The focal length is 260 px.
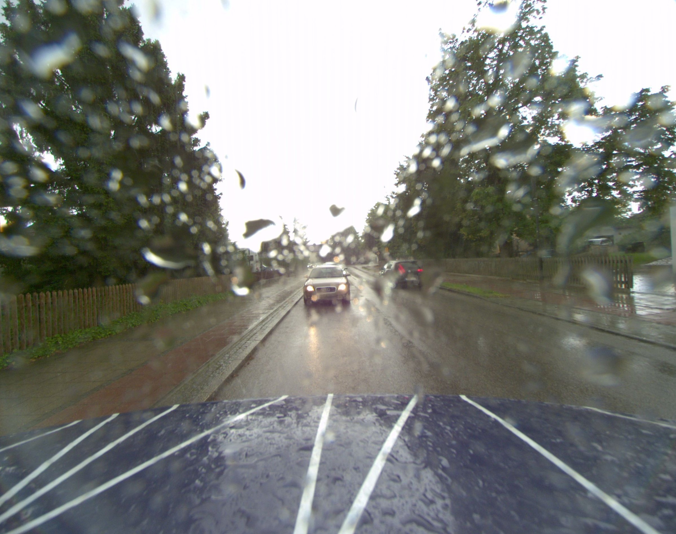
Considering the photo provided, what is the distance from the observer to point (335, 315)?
8159 millimetres

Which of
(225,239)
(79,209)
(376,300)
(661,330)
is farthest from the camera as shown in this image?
(225,239)

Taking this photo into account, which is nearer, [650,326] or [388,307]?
[650,326]

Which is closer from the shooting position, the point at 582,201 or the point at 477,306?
the point at 477,306

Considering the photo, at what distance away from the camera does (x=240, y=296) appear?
13.2 m

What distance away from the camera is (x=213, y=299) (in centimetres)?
1054

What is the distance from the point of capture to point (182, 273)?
11573 millimetres

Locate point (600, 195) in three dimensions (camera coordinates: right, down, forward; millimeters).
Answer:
(12796, -3476, 12895)

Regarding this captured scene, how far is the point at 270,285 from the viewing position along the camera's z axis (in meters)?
19.8

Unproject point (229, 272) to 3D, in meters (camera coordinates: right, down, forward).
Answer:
(-5.47, 0.26, 12.85)

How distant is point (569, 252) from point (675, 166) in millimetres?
11079

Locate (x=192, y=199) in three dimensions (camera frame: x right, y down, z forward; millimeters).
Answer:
(-4503, -2083, 7794)

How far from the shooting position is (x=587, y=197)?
592 inches

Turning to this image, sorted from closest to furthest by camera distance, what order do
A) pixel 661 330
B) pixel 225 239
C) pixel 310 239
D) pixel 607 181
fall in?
pixel 661 330 → pixel 225 239 → pixel 607 181 → pixel 310 239

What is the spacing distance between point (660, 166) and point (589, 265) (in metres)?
8.09

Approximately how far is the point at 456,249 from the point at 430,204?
4.27 m

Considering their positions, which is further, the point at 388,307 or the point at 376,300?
the point at 376,300

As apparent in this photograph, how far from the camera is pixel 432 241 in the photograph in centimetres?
2016

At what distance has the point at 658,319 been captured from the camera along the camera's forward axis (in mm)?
5741

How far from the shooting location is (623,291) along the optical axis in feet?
26.1

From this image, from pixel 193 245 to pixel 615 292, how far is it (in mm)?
14253

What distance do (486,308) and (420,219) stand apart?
43.5ft

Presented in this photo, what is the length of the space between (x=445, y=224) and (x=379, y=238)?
1013 inches
